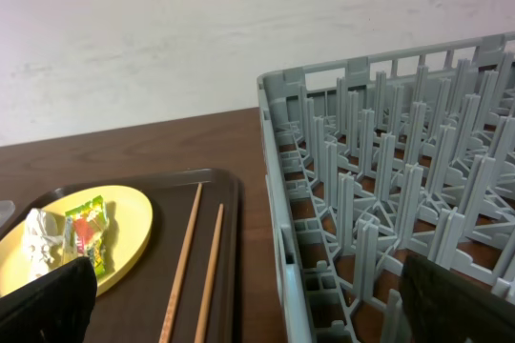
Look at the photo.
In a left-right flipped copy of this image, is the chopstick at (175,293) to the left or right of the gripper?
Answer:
right
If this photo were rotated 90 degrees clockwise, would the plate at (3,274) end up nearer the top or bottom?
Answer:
top
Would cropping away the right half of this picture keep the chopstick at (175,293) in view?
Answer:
yes
